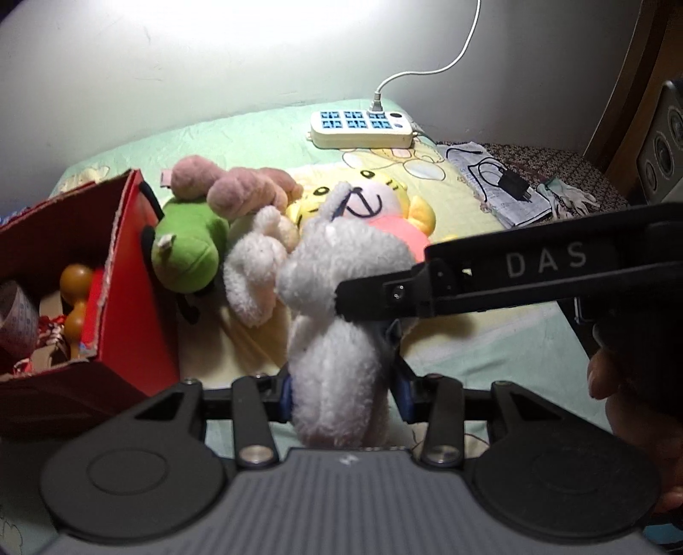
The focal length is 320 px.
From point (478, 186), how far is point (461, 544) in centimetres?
71.3

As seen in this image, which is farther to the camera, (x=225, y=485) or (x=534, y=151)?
(x=534, y=151)

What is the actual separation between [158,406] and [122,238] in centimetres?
16.0

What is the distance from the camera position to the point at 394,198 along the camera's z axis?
310mm

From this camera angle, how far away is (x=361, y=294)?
0.113m

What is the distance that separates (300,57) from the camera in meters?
0.513

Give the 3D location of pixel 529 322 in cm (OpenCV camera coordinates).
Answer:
(20.1, 4.4, 31.9)

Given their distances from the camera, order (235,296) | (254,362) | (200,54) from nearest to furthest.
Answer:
1. (235,296)
2. (254,362)
3. (200,54)

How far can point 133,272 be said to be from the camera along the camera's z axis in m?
0.194

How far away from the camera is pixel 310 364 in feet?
0.390

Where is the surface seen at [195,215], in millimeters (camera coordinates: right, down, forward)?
(-136, -59, 249)

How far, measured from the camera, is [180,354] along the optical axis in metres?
0.261

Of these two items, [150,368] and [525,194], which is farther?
[525,194]

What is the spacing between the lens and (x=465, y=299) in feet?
0.269

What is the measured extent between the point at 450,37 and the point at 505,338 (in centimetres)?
67.7

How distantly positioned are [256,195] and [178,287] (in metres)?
0.099

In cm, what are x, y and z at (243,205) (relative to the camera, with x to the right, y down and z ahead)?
(-9.0, -6.4, 24.7)

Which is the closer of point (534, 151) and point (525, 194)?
point (525, 194)

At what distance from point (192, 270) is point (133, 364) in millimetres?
85

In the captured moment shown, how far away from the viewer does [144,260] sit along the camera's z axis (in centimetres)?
21.8

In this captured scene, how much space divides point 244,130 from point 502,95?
70.3cm

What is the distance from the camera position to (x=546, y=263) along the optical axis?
0.073 m

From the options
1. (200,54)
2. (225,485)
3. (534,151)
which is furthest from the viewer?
(534,151)
